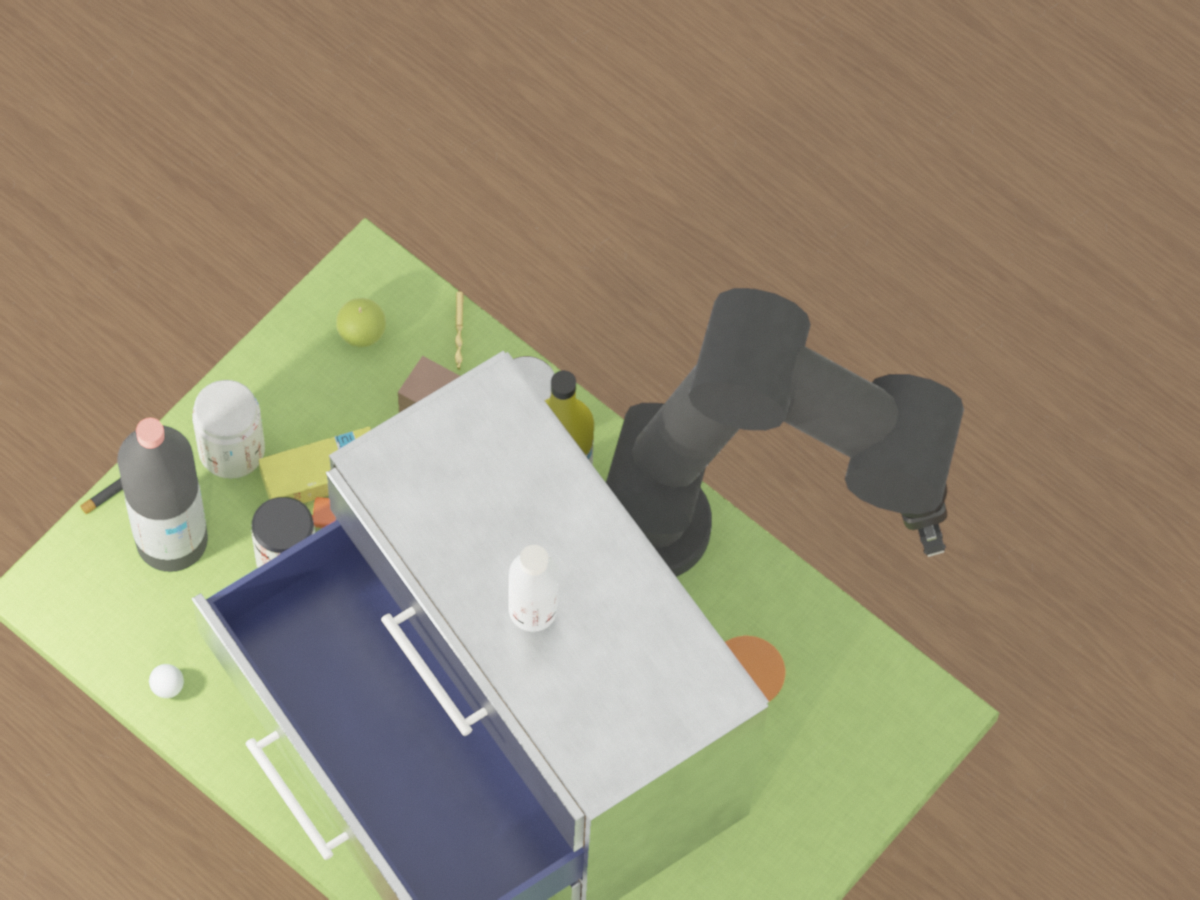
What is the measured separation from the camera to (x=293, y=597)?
14.545 ft

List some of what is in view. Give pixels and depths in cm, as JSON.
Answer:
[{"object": "bottle", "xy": [533, 589], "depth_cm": 407.8}, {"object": "jar", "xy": [228, 429], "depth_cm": 452.6}]

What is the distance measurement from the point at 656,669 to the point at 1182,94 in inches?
82.64

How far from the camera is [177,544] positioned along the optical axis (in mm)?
4510

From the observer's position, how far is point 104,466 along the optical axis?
18.381 ft

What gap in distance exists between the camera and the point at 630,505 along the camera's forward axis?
174.30 inches

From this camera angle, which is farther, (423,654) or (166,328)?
(166,328)

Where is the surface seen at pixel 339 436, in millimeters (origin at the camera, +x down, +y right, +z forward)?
(-16, -317, 4619)

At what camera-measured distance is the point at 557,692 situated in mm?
4146

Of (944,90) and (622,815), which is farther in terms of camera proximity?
(944,90)

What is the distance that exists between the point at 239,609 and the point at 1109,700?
5.215 feet

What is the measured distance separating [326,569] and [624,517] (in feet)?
1.36

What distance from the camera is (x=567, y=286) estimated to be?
18.848 ft

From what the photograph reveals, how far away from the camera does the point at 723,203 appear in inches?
228.77

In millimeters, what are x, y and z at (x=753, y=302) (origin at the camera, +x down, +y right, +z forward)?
(-160, 166, 4113)

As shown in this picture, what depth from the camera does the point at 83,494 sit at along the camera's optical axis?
5.58m

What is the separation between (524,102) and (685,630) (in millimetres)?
1862

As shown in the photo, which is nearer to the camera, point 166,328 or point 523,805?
point 523,805
